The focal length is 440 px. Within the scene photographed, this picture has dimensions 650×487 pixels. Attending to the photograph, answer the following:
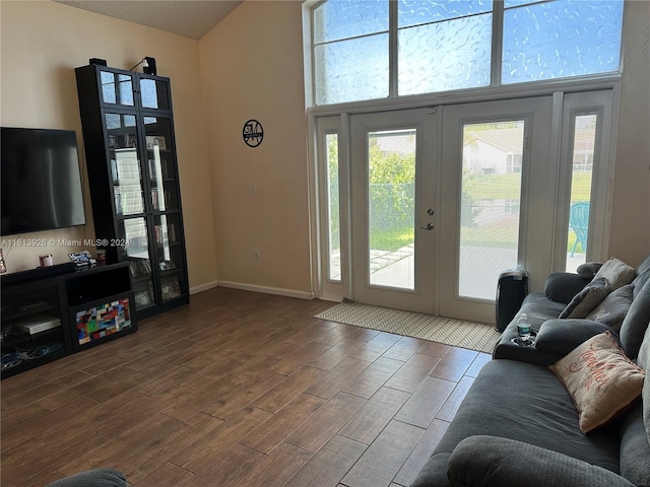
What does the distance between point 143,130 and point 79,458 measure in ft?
9.73

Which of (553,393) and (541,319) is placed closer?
(553,393)

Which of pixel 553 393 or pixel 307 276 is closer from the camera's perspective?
pixel 553 393

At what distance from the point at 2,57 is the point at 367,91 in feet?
9.87

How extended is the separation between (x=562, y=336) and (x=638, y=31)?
2.34 m

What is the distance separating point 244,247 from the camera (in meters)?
5.22

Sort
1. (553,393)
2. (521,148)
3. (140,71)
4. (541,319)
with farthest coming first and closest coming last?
(140,71), (521,148), (541,319), (553,393)

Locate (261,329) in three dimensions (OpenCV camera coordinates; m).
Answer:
(-0.57, 0.78, 4.02)

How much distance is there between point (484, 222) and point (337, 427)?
7.40 feet

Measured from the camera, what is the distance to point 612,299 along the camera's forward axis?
2432 millimetres

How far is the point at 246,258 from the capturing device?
524cm

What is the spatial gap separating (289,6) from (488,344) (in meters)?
3.65

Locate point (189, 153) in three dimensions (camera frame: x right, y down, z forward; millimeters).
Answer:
(-1538, -1019, 5039)

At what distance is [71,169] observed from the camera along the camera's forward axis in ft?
12.3

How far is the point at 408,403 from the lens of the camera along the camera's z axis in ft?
8.84

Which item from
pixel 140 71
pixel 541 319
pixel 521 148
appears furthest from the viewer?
pixel 140 71

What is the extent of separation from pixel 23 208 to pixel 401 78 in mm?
3335

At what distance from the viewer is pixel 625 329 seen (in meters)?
2.01

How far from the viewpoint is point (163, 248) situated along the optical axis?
4566mm

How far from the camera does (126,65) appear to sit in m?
4.34

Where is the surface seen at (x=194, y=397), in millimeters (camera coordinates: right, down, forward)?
(-835, 984, 2842)

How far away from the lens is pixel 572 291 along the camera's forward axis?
3.05 m

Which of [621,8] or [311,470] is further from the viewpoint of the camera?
[621,8]
